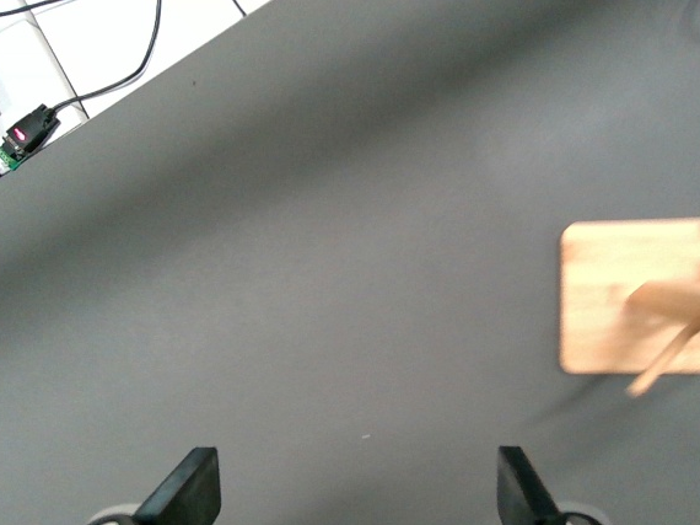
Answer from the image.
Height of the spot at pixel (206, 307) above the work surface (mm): 0
